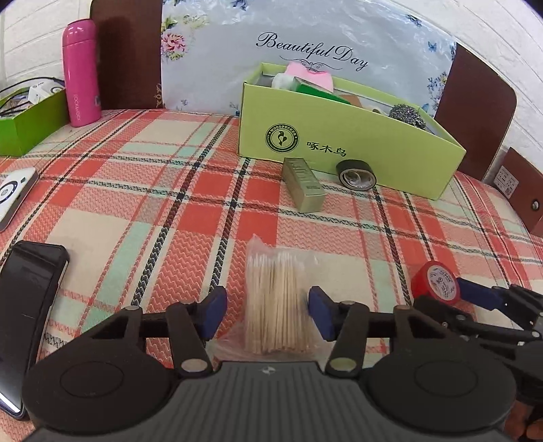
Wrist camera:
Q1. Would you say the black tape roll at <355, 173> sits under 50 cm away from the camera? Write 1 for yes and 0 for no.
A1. 1

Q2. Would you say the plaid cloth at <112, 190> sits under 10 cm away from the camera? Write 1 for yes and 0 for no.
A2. 0

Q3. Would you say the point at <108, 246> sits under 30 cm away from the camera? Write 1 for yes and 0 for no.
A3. 1

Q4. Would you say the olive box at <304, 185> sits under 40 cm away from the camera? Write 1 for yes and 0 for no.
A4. 1

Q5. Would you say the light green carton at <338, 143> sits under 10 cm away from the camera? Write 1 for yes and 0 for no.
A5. 0

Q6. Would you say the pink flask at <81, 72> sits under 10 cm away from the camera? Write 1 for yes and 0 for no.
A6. 0

